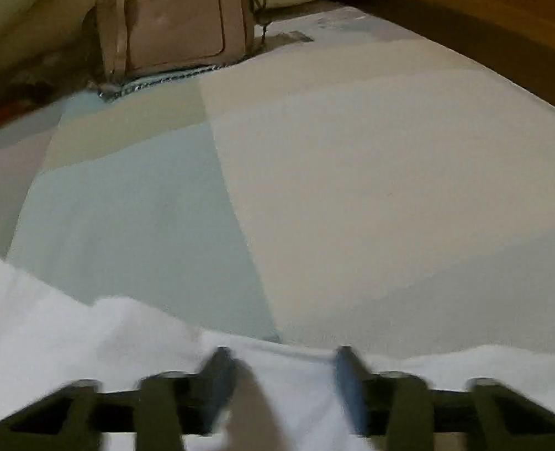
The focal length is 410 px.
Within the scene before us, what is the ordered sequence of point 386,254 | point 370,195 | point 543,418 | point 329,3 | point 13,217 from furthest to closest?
1. point 329,3
2. point 13,217
3. point 370,195
4. point 386,254
5. point 543,418

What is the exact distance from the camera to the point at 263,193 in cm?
28.1

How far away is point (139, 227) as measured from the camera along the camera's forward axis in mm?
274

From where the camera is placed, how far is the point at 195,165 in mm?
324

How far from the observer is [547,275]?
0.619 ft

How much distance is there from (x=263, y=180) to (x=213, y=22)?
30.7 cm

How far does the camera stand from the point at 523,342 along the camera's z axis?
16.2cm

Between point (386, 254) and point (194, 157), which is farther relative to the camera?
point (194, 157)

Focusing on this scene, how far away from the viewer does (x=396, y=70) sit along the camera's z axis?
42.4 cm

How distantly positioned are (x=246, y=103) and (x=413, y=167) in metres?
0.195

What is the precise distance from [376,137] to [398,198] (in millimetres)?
82

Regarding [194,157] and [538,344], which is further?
[194,157]

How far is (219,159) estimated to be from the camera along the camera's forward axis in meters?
0.326

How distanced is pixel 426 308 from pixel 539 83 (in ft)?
1.084

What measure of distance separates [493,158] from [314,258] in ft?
0.547

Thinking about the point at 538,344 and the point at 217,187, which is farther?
the point at 217,187

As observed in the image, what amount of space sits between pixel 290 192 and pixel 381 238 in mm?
76

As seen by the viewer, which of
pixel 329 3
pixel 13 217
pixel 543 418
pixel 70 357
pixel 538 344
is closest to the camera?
pixel 543 418

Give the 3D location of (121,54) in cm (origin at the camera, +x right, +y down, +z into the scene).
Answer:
(-20.7, -23.0, 48.9)

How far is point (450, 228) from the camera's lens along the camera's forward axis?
0.228m

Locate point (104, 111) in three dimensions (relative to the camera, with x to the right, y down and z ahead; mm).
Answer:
(-212, -144, 464)

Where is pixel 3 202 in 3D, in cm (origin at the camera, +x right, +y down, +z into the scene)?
(-27.3, -2.9, 34.6)

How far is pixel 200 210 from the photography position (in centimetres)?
27.8
